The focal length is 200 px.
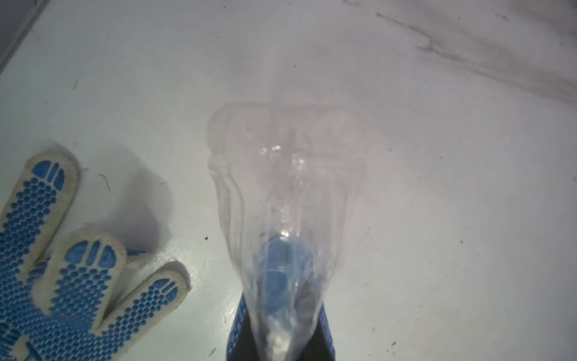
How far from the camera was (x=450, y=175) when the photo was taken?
13.3 cm

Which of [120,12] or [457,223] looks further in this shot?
[457,223]

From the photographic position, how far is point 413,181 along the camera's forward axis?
13.3cm

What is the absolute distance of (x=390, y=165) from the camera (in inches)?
5.15

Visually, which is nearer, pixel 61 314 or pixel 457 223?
pixel 61 314

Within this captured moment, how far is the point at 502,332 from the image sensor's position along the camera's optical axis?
0.148 m

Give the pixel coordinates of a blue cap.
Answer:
(279, 265)

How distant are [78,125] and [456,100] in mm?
233

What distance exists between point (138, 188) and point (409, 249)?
0.594 ft

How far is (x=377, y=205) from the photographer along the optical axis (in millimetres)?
134

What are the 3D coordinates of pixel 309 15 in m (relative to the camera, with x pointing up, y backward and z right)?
(0.088, -0.119, 0.015)

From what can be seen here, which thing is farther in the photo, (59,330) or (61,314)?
(59,330)

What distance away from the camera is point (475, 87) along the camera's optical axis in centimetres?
12.6

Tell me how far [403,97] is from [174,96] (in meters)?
0.140

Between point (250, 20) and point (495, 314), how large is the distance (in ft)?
0.818

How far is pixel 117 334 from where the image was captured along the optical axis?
133 millimetres

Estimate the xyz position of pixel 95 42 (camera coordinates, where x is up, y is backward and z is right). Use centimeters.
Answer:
(7.3, -11.7, -10.8)

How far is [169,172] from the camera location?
12.7cm
